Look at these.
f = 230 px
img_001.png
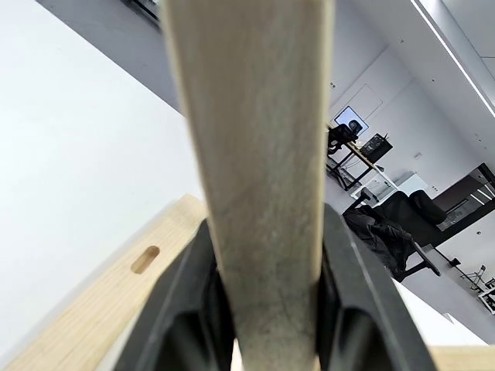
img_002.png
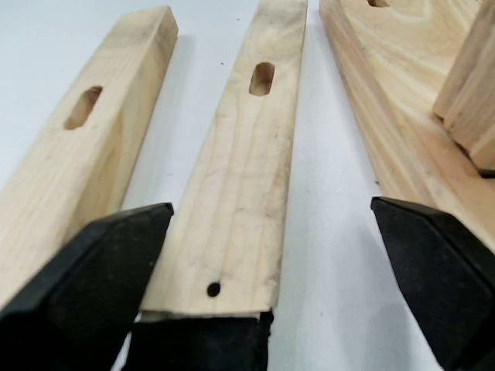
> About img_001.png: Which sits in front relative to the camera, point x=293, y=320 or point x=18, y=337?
Point x=293, y=320.
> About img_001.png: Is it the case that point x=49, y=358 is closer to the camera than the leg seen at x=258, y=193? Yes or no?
No.
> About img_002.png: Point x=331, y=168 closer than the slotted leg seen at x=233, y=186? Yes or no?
No.
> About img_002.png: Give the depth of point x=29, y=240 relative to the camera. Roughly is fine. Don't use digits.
Nine centimetres.
